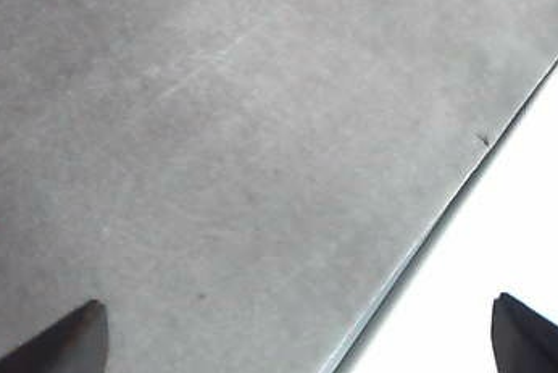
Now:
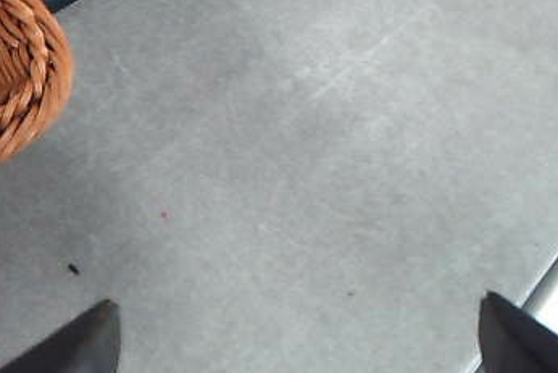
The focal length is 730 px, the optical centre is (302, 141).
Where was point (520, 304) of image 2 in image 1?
[375, 299]
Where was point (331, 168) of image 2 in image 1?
[181, 168]
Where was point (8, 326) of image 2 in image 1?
out of view
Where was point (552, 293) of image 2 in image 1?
[409, 287]
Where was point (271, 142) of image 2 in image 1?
[117, 143]
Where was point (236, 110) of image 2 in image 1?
[78, 110]
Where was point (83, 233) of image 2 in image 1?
out of view
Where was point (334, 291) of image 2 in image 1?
[184, 294]
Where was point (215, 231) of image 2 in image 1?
[52, 236]
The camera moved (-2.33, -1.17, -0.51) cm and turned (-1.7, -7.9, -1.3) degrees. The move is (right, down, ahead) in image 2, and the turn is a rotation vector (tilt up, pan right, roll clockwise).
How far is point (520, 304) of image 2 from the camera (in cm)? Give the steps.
In image 1: (375, 299)
Lens distortion: small
With the camera's turn undone = (375, 299) rotated by (1.7, 7.9, 1.3) degrees = (475, 283)
Disparity in x = 475 - 520 = -45 px
Pixels from centre = 475 - 302 = 173 px
Depth = (focal length * move right - pixels from centre * move ahead) / disparity = (730 * (-2.33) - 173 * (-0.51)) / (-45) = (-1700.9 - (-88.23)) / (-45) = -1612.67 / (-45) = 35.8 cm
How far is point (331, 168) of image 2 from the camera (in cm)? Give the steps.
In image 1: (181, 168)
Lens distortion: small
With the camera's turn undone = (181, 168) rotated by (1.7, 7.9, 1.3) degrees = (282, 145)
Disparity in x = 282 - 331 = -49 px
Pixels from centre = 282 - 302 = -20 px
Depth = (focal length * move right - pixels from centre * move ahead) / disparity = (730 * (-2.33) - (-20) * (-0.51)) / (-49) = (-1700.9 - 10.2) / (-49) = -1711.1 / (-49) = 34.9 cm
